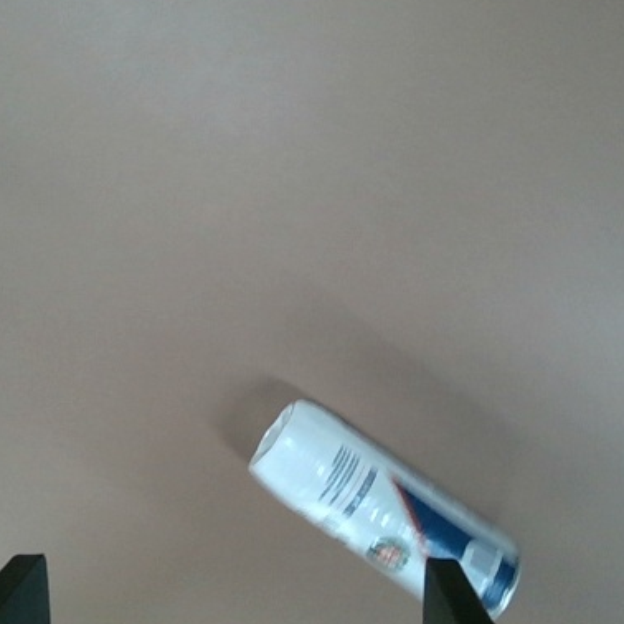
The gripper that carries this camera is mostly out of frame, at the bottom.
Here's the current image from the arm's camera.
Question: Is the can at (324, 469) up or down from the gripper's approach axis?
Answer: down

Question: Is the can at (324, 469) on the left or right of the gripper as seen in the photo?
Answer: right

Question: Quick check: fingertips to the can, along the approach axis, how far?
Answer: 0.285 m

